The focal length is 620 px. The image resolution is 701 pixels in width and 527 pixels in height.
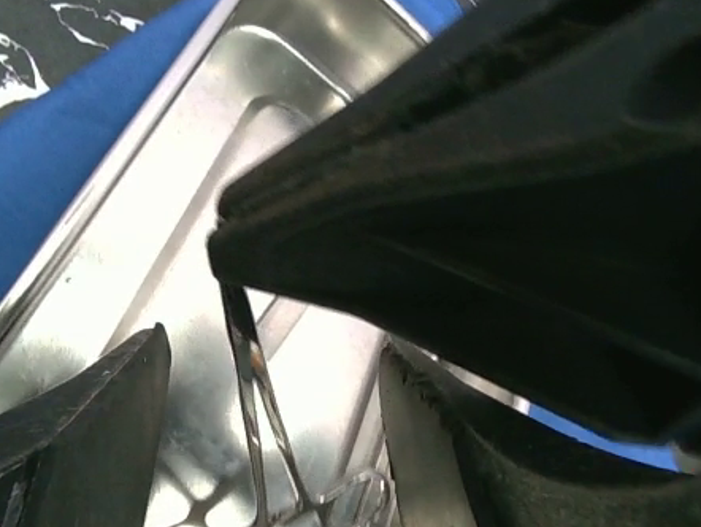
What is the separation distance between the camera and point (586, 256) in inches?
3.39

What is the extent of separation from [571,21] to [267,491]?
0.165 m

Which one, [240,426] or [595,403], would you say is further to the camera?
[240,426]

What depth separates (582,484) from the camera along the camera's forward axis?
65 millimetres

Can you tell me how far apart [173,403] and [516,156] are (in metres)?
0.147

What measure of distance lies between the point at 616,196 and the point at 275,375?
0.503 ft

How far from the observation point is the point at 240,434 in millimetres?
196

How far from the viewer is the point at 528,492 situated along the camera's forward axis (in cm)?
6.3

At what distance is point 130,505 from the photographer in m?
0.111

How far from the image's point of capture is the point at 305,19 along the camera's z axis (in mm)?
250

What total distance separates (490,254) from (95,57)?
0.168 metres

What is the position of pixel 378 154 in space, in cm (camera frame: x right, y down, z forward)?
(0.4, -1.5, 8.5)

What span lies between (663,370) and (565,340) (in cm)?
1.4

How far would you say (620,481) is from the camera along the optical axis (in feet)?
0.219

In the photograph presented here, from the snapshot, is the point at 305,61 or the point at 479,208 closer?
the point at 479,208

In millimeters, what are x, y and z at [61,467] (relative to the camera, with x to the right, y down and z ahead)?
(-37, 26, 76)

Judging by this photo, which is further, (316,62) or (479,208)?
(316,62)

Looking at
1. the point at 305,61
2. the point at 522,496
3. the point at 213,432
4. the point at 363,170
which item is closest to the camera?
the point at 522,496

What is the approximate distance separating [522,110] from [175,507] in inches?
6.07

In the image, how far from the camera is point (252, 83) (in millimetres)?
243

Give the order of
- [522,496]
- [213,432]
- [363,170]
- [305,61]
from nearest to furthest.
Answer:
1. [522,496]
2. [363,170]
3. [213,432]
4. [305,61]

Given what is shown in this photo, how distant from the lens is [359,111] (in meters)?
0.095

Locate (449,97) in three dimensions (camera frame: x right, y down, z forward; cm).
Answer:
(1.3, -2.2, 8.6)
